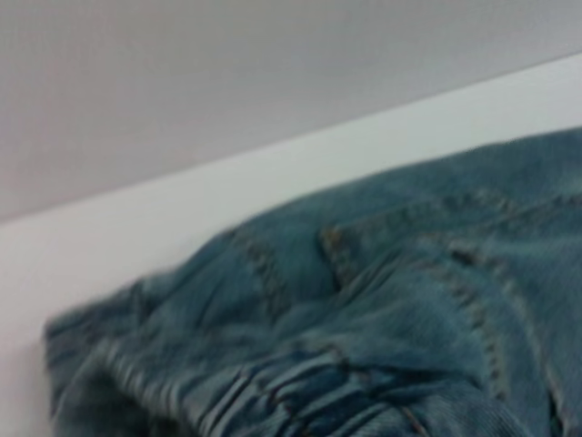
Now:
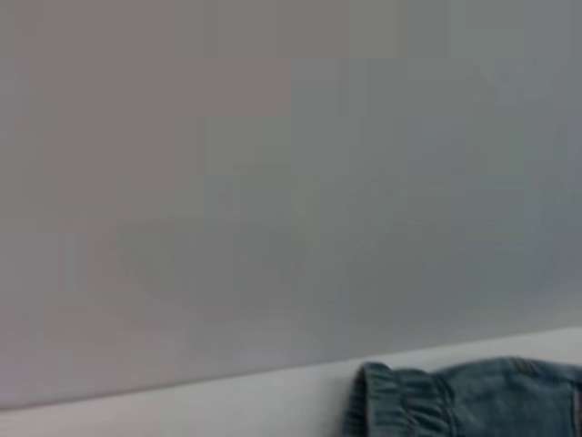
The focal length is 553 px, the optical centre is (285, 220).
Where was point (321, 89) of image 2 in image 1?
out of view
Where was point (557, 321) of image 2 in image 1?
[379, 100]
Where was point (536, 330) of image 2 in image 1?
[359, 111]
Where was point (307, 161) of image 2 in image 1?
out of view
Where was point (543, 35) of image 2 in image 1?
out of view
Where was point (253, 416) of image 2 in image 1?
[71, 229]
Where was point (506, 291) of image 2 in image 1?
[315, 70]
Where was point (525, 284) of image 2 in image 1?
[331, 59]
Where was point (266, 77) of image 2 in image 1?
out of view
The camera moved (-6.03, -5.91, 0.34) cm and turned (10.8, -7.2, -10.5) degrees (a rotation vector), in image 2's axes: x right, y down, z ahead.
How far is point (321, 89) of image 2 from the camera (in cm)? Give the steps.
Match in image 1: out of view, so can't triangulate
Depth: about 21.1 cm
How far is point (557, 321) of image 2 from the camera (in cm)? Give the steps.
Match in image 1: (379, 100)
Lens distortion: small
With the camera's turn undone = (379, 100) rotated by (-10.8, 7.2, 10.5) degrees = (461, 229)
Disparity in x = 461 - 557 = -96 px
Pixels from centre = 461 - 285 = 176 px
Depth = (focal length * move right - pixels from centre * move ahead) / disparity = (553 * (-6.03) - 176 * 0.34) / (-96) = (-3334.59 - 59.84) / (-96) = -3394.43 / (-96) = 35.4 cm
